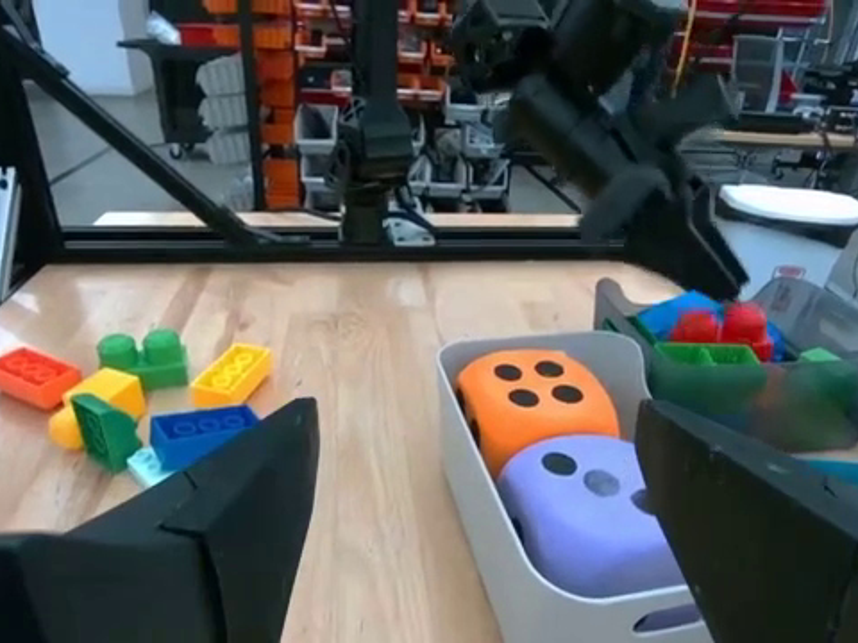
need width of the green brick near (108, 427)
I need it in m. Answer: The width of the green brick near (108, 427) is 0.043 meters.
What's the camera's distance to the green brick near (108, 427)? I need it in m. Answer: The estimated depth of the green brick near (108, 427) from the camera is 0.354 meters.
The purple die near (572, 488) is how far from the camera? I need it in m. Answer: In this image, the depth of the purple die near (572, 488) is roughly 0.258 meters.
